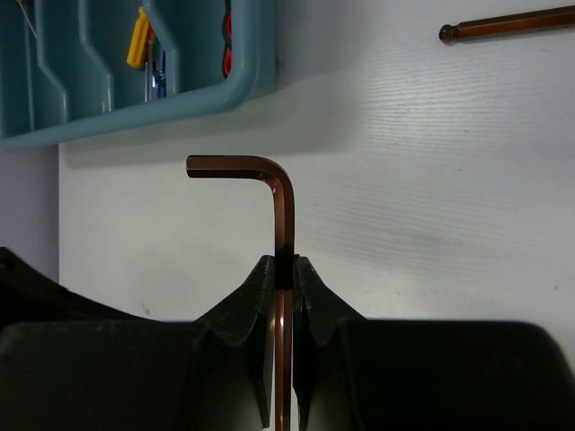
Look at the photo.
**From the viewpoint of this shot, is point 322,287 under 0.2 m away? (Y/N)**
Y

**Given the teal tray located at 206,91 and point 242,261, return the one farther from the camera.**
point 242,261

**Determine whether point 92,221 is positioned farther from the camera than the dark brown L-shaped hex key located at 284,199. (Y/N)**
Y

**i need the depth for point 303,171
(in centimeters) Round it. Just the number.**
31

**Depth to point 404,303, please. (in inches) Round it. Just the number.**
10

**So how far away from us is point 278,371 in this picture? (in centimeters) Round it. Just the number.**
16

